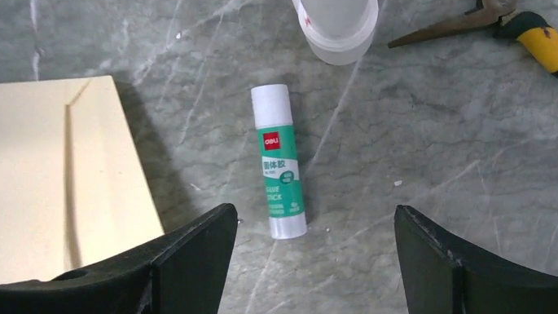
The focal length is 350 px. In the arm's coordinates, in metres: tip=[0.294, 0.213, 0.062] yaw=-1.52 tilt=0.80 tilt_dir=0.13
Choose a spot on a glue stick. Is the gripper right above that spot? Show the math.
Glue stick: pixel (268, 96)
Spot straight below the gripper: (326, 194)
Offset right in the picture ≈ -0.028 m
Offset up in the picture ≈ 0.053 m
Picture right, in the arm's axes = (cos(yaw), sin(yaw)) = (cos(-1.52), sin(-1.52)) = (0.051, -0.999)
Picture up, in the arm's axes = (-sin(yaw), cos(yaw)) = (0.999, 0.051)
Move = offset right * picture right + offset up * picture up = -0.028 * (0.051, -0.999) + 0.053 * (0.999, 0.051) = (0.052, 0.031) m
Goal = tip + move = (0.294, 0.213) + (0.052, 0.031) = (0.346, 0.244) m
Length of the move = sqrt(0.052^2 + 0.031^2) = 0.061 m
Lined up (within 0.02 m)? 0.061 >= 0.02, so no
